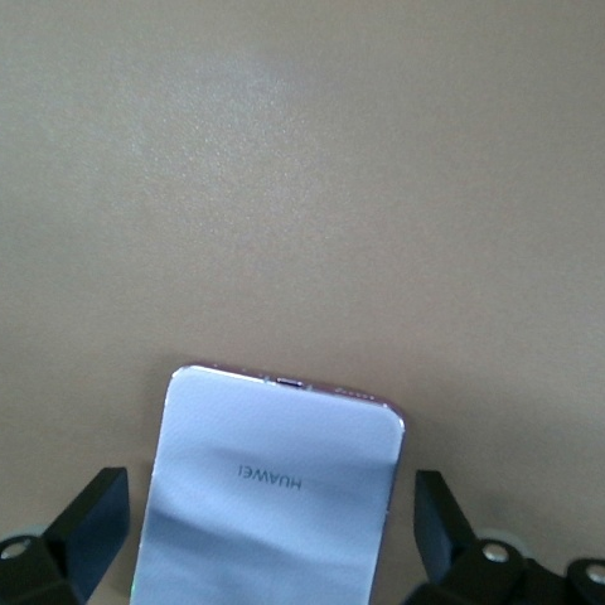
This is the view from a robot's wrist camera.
1. What horizontal-and-vertical displacement aligns the gripper with the pale-lilac phone at (266, 503) (inches)?
That's 0.1 in to the left and 0.1 in down.
